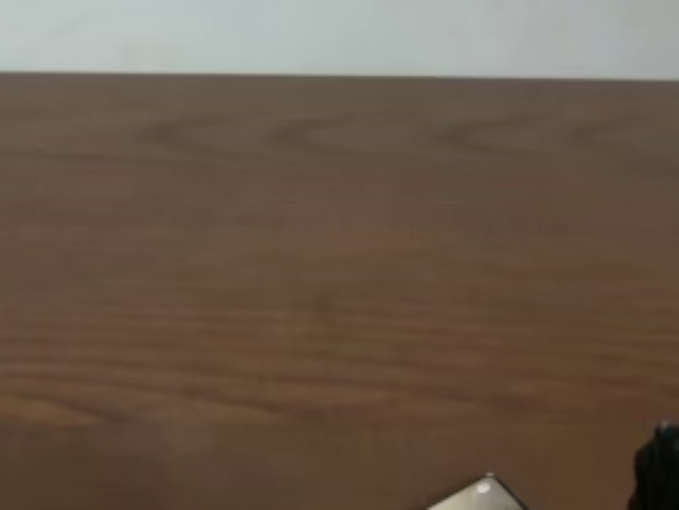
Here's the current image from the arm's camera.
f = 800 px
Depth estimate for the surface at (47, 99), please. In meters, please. It's about 0.545 meters away.
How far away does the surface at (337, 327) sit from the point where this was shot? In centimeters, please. 37.5 centimeters.
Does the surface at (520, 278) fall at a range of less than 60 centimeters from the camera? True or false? True.
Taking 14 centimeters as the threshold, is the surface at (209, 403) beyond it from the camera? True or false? True.
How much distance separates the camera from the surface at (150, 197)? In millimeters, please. It's roughly 451 millimeters from the lens.
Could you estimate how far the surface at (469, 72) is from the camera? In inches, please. 25.0 inches from the camera.
